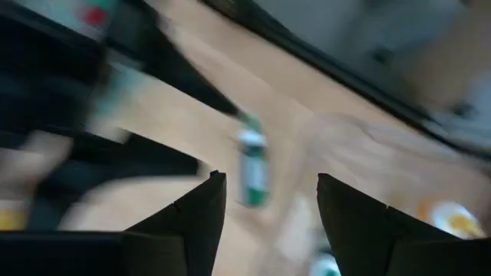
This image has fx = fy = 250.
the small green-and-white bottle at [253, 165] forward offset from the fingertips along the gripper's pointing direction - 21 cm
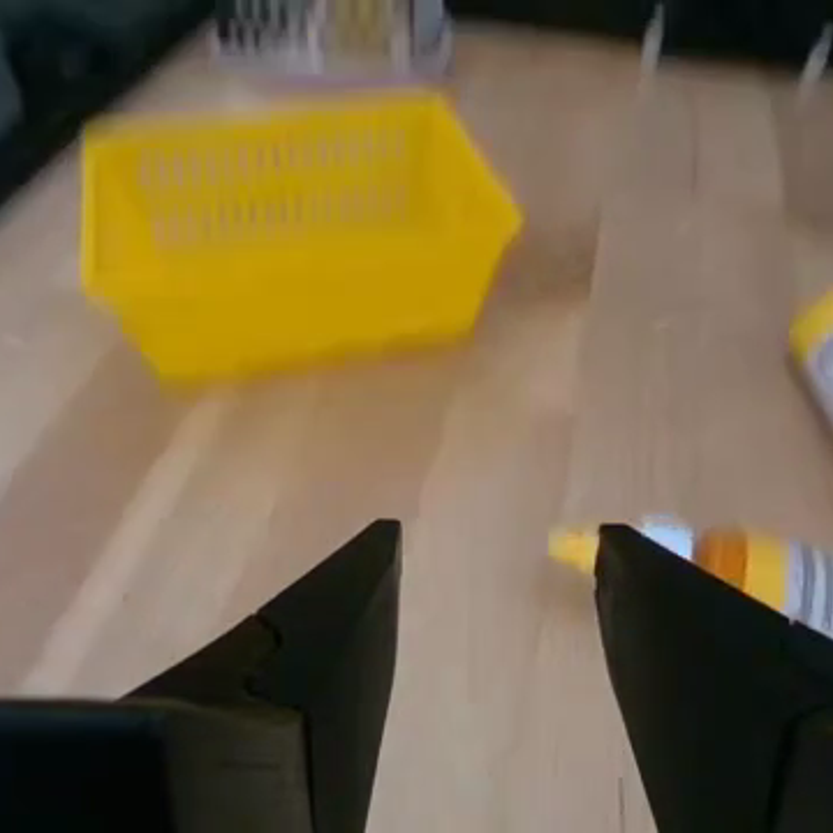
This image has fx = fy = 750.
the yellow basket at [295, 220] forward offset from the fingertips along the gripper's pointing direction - 26 cm
